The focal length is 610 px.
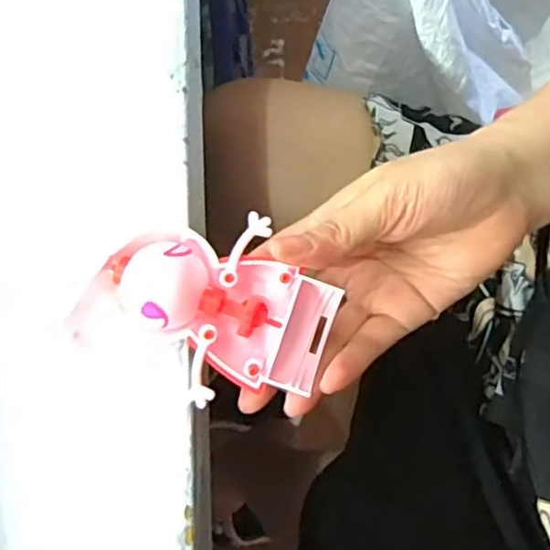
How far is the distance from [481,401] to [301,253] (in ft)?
0.804

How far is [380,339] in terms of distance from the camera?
27.5cm

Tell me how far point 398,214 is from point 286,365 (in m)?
0.078

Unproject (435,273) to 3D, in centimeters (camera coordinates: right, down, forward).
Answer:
(7.4, -0.2, 27.8)

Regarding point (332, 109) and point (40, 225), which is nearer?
point (40, 225)

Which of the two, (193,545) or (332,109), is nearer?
(193,545)

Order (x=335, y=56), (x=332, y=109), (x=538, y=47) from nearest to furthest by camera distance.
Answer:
(x=332, y=109) → (x=335, y=56) → (x=538, y=47)

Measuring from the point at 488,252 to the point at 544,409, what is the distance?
10.3 cm

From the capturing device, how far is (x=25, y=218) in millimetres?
297

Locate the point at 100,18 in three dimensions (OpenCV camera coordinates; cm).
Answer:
(-9.1, -13.6, 31.2)

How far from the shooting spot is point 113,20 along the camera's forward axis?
310mm

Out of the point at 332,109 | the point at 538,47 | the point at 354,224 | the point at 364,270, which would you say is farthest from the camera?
the point at 538,47

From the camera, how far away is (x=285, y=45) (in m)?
1.102

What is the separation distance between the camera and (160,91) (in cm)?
29.6

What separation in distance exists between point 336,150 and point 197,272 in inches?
8.15

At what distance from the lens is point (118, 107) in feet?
0.990

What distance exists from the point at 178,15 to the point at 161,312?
0.155 meters

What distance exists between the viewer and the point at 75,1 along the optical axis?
317 millimetres

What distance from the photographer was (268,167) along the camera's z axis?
1.434 ft

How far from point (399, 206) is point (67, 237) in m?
0.153

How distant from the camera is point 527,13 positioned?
628 mm

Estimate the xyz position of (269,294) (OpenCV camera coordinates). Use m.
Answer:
(-0.001, 0.007, 0.268)

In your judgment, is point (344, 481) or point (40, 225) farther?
point (344, 481)
